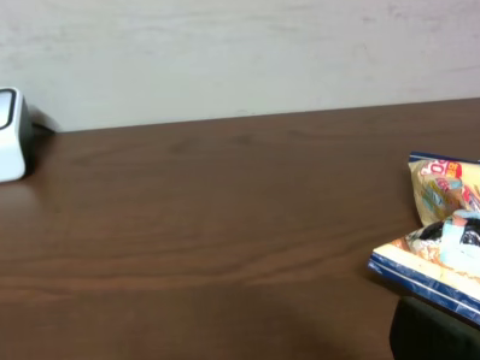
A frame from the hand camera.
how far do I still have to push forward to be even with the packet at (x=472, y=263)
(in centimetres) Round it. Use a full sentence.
The fingertips would draw level with the packet at (x=472, y=263) after a forward move of 14 centimetres.

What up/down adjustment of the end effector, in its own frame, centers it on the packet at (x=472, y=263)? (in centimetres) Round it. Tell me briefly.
Go 7 centimetres down.

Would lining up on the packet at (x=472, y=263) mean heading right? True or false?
True

